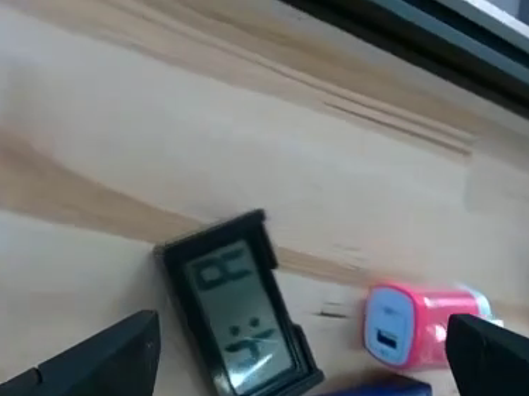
<question>Would shoving the pink plug leftward bring it closer to the middle of the picture?</question>
<answer>yes</answer>
<question>If the black clock drifted to the left in the image and the pink plug didn't move, would the two get closer horizontally?</question>
<answer>no</answer>
